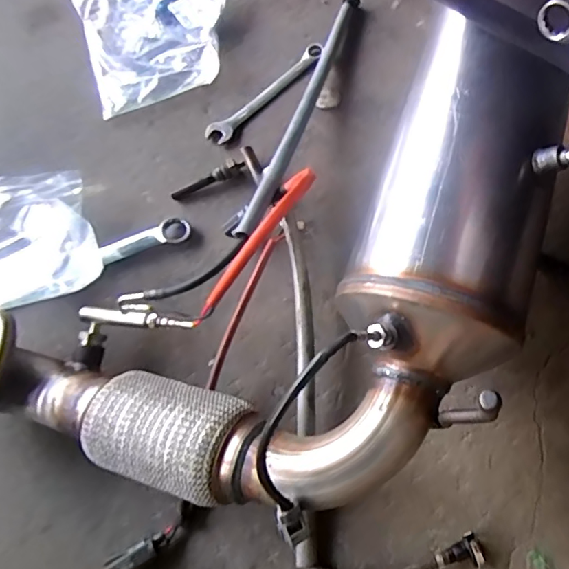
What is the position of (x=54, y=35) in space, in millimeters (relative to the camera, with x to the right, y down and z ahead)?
(-299, -338, 726)

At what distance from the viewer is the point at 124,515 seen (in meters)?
0.515

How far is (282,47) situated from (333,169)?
205 mm

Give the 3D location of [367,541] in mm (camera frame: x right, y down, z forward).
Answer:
(79, 230, 463)

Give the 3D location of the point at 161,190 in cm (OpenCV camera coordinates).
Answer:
(-13.5, -11.0, 61.1)

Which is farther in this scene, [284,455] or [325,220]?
[325,220]

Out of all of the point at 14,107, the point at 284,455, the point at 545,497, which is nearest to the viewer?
the point at 284,455

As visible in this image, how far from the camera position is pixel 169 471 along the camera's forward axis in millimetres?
409

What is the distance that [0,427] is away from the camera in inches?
21.79

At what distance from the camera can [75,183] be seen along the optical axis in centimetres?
58.9

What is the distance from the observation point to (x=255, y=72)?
643 mm

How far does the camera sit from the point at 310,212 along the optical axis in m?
0.564

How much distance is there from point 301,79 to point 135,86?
0.204 m

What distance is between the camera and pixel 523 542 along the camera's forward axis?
1.443 ft

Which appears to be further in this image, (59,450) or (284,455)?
(59,450)

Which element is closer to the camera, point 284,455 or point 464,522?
point 284,455

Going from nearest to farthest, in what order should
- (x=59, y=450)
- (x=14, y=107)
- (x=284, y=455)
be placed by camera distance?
1. (x=284, y=455)
2. (x=59, y=450)
3. (x=14, y=107)

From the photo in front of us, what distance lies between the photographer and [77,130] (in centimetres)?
67.6

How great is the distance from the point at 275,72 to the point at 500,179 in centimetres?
38.1

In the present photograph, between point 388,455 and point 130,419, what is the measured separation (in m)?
0.207

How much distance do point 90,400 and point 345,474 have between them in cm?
23.5

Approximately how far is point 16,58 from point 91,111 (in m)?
0.134

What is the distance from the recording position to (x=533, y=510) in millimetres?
445
